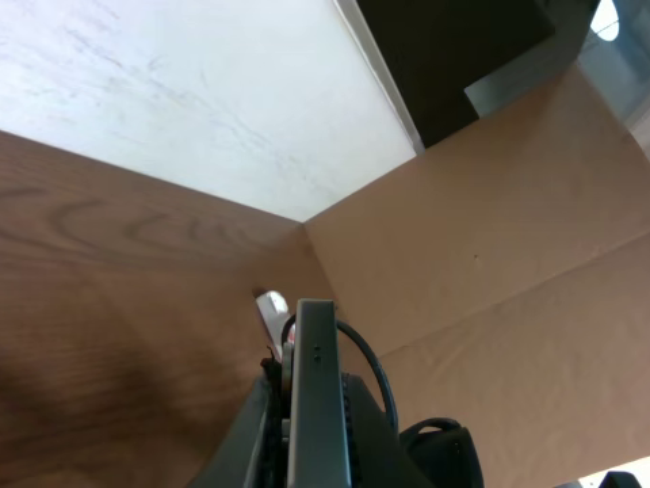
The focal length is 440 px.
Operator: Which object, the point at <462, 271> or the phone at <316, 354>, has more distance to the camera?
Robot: point at <462, 271>
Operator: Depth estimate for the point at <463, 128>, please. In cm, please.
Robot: 109.9
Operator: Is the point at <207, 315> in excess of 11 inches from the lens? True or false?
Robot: true
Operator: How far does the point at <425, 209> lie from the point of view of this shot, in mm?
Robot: 1114
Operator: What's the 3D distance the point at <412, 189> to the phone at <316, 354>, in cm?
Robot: 108.0
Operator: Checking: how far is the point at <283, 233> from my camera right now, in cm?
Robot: 106.3
